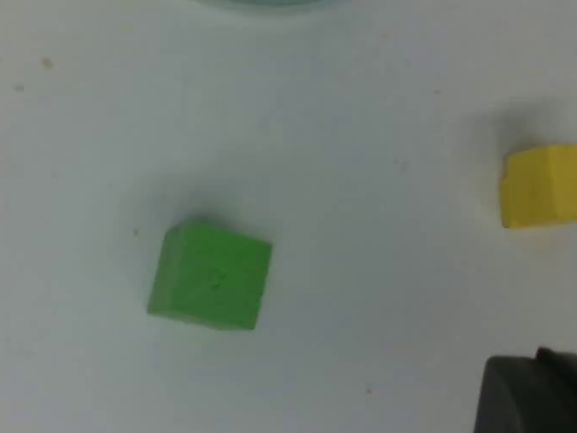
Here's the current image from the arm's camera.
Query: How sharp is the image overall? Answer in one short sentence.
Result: The image is somewhat soft and slightly blurry.
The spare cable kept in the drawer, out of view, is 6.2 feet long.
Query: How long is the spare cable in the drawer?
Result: 6.2 feet
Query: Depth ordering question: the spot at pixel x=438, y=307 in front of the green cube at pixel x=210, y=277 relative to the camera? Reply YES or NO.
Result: NO
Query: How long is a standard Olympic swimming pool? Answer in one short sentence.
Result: A standard Olympic swimming pool is 50 metres long.
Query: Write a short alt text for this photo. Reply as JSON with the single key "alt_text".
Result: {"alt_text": "Two colored blocks on a pale surface, with a dark gripper at the edge of the view"}
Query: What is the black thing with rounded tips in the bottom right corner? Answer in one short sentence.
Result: It looks like part of the robot's gripper.
